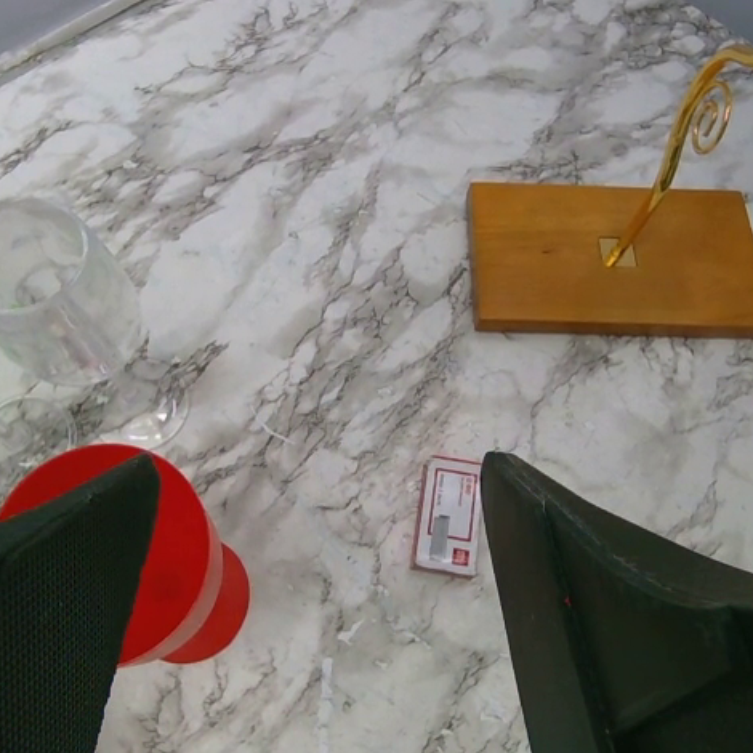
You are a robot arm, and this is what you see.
Is the red cup farther from the gripper's fingertips than 5 centimetres, taking the shortest straight path?
[A] No
[B] Yes
[B] Yes
Given that the red cup won't move, must the small card go left or right to reach it?
[A] right
[B] left
[B] left
Does the red cup lie closer to the camera than the small card, or farther from it?
[A] closer
[B] farther
[A] closer
